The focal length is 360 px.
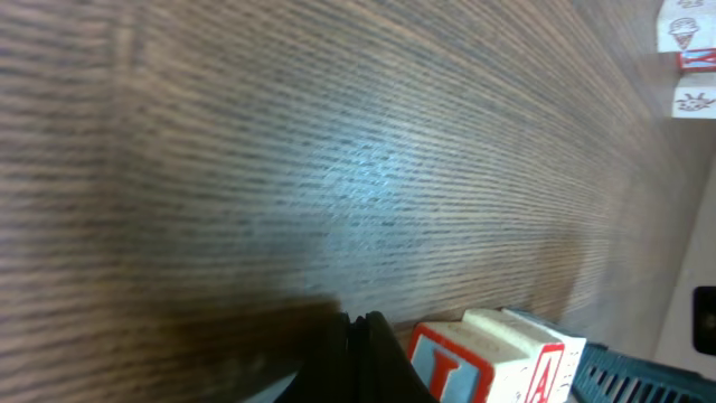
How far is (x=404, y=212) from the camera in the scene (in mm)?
107

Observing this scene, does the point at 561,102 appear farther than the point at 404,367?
Yes

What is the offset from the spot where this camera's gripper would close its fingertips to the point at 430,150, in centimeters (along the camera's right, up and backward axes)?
(2.2, 4.9, -1.3)

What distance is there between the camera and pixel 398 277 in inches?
4.40

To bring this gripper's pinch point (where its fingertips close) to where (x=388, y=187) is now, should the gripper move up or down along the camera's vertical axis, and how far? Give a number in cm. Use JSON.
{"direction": "up", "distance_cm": 3.8}

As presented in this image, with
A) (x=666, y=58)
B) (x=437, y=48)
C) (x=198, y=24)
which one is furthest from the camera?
(x=666, y=58)

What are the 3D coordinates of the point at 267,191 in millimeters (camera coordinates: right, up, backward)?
(-19, 2, -76)

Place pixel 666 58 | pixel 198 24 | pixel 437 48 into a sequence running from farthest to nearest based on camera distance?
pixel 666 58, pixel 437 48, pixel 198 24

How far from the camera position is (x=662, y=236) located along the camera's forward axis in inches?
17.31

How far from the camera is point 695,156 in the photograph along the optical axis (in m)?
0.473

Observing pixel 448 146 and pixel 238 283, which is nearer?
pixel 238 283

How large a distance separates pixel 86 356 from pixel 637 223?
0.399 metres

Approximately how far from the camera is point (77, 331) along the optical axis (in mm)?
59

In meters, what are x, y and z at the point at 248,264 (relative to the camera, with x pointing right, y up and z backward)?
(-0.023, -0.013, -0.077)

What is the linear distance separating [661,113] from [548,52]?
231mm

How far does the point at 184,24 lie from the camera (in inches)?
2.34

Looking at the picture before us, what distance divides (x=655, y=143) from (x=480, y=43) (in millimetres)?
286

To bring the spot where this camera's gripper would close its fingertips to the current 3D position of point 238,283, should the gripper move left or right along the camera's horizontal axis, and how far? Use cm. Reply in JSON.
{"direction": "left", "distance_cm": 2.4}

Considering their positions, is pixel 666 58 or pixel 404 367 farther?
pixel 666 58

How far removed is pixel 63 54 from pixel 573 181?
21.2 cm

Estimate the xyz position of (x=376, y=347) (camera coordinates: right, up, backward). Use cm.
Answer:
(0.3, -2.9, -7.2)

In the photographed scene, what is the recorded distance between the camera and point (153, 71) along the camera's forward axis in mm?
58

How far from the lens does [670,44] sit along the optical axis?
0.238 m

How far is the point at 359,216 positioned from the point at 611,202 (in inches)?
9.39

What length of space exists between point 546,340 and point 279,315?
0.099 metres

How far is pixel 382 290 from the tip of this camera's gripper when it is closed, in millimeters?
16

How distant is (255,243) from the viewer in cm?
7.7
